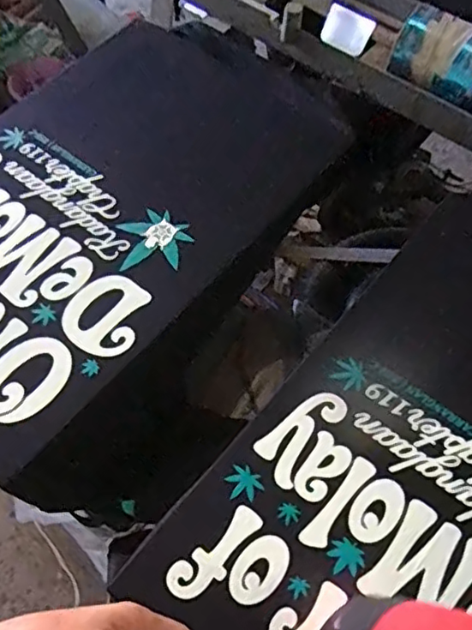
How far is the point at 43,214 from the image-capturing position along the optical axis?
29.36 inches

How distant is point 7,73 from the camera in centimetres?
209.0

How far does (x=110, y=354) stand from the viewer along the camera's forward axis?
64.0cm

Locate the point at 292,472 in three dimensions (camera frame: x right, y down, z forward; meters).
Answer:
(0.055, 0.154, 0.569)

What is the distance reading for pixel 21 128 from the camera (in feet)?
2.71

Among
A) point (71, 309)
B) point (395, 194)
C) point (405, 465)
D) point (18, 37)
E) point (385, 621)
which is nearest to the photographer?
point (385, 621)

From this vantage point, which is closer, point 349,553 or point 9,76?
point 349,553

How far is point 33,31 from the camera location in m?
2.10

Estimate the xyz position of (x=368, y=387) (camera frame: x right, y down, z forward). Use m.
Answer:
(0.138, 0.076, 0.618)

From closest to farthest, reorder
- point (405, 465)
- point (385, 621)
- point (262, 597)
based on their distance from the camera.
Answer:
point (385, 621) < point (262, 597) < point (405, 465)

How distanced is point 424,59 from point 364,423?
511 mm

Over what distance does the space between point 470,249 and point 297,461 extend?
44.7cm

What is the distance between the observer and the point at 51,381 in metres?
0.62

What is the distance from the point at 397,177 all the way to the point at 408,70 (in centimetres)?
13.8

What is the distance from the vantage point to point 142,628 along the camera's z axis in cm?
34.8

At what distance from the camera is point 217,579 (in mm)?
517

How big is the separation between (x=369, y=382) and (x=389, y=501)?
0.407 ft

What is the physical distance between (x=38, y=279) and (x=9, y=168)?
0.614ft

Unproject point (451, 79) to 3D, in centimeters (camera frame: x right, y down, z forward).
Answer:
(28.1, -30.7, 80.7)

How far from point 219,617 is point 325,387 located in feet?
0.81

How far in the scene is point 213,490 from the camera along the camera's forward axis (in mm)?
559
